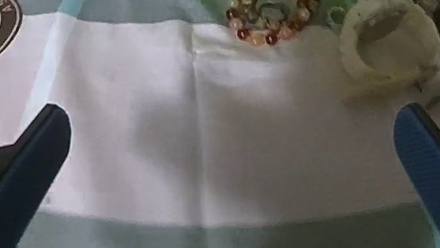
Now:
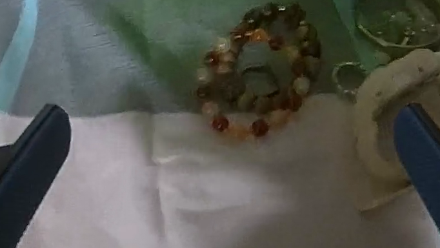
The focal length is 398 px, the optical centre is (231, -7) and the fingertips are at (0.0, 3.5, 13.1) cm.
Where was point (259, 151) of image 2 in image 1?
[270, 52]
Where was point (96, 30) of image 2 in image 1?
out of view
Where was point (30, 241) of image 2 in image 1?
[84, 101]
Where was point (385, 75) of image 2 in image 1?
[363, 4]
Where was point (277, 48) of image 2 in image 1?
out of view
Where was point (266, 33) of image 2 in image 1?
out of view
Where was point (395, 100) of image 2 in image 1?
[371, 25]
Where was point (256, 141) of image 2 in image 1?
[268, 46]
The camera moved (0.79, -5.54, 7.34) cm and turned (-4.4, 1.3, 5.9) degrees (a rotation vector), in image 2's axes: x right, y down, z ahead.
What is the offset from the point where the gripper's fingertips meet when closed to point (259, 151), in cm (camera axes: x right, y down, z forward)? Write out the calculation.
In image 1: (270, 52)
Lens distortion: significant, but it mostly cancels in the depth
Without the rotation = (270, 52) rotated by (4.4, -1.3, -5.9) degrees = (265, 17)
Shift in y = 17 − 151 = -134 px
Pixels from centre = 17 − (-7) = 24 px
Depth = (focal length × move down − pixels from centre × move ahead) / shift = (398 × (-5.54) − 24 × 7.34) / (-134) = (-2204.92 − 176.16) / (-134) = -2381.08 / (-134) = 17.8 cm
Right of the camera ≈ 1.3 cm
Down from the camera ≈ 7.5 cm
From the fingertips = (right, down, depth) − fingertips = (1.3, 7.5, 17.8) − (0.0, 3.5, 13.1) = (1.3, 4.0, 4.7) cm
Would closing now pinch that exact spot? no
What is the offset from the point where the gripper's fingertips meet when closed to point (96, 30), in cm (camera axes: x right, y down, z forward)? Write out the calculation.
In image 1: out of view, so can't triangulate
Depth by eye ≈ 22.0 cm
Right of the camera ≈ -7.8 cm
Down from the camera ≈ 2.2 cm
From the fingertips = (right, down, depth) − fingertips = (-7.8, 2.2, 22.0) − (0.0, 3.5, 13.1) = (-7.8, -1.3, 8.9) cm
Would closing now pinch that exact spot? no
